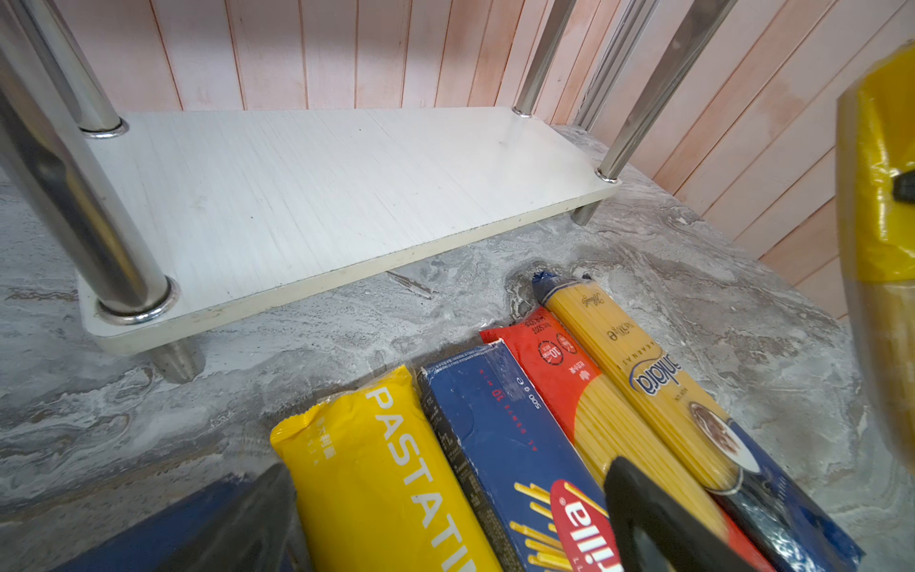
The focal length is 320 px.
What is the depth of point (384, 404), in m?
0.19
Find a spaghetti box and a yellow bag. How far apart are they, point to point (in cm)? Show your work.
Spaghetti box: at (535, 495), depth ≈ 17.3 cm
Yellow bag: at (386, 515), depth ≈ 15.8 cm
Difference in the image plane ≈ 7.8 cm
Depth difference = 17.3 − 15.8 = 1.5 cm
Total distance = √(difference in the image plane² + depth difference²) = √(7.8² + 1.5²) = 7.9 cm
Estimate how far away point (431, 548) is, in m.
0.15
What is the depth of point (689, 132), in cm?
63.5
